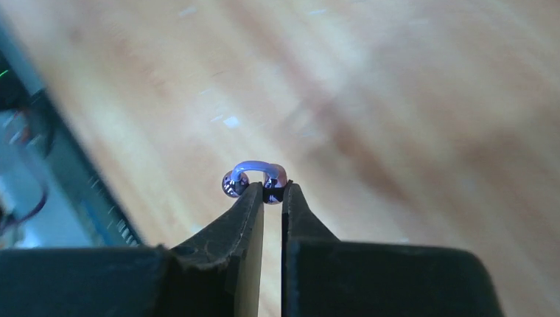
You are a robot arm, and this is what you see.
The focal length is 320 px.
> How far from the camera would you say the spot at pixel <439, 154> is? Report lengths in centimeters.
12.6 cm.
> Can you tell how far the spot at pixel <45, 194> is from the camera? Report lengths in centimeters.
55.5 cm.
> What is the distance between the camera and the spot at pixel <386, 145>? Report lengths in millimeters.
138 mm.
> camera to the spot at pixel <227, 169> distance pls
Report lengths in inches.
8.4 in.
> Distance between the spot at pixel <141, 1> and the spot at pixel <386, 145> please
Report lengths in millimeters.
188 mm.
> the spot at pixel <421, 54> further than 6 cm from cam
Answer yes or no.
Yes.
